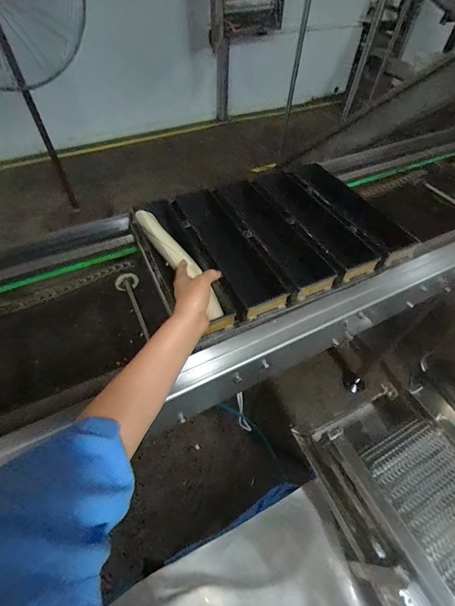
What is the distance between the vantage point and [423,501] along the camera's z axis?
46.3 centimetres

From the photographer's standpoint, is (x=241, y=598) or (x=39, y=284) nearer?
(x=241, y=598)

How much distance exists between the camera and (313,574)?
1.711 feet

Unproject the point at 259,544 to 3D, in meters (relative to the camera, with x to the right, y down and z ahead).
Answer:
(0.055, 0.418, 0.516)

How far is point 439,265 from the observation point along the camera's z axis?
0.704 metres

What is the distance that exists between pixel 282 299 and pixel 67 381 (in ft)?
2.466

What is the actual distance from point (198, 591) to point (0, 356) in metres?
0.693

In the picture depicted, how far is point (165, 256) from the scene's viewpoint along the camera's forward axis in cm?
65.1

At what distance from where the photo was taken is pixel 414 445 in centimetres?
51.3

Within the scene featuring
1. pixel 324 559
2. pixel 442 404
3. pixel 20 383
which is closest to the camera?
pixel 324 559

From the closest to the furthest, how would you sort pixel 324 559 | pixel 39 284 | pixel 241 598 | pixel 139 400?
pixel 139 400 → pixel 241 598 → pixel 324 559 → pixel 39 284

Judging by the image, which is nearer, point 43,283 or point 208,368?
point 208,368

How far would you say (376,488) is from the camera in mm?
476

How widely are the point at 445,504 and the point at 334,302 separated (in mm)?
372

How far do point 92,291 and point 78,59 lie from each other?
1.311 meters

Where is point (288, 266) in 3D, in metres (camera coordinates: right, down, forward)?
(0.129, -0.077, 0.624)

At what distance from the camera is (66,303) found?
794 millimetres

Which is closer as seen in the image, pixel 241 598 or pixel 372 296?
pixel 241 598

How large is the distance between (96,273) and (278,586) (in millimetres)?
739

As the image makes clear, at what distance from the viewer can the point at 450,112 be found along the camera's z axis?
3.686ft

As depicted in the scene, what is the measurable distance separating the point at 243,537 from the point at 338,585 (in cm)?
20.2

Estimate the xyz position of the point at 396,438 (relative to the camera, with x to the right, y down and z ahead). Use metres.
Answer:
(0.296, 0.237, 0.520)

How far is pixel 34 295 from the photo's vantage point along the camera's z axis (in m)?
0.706
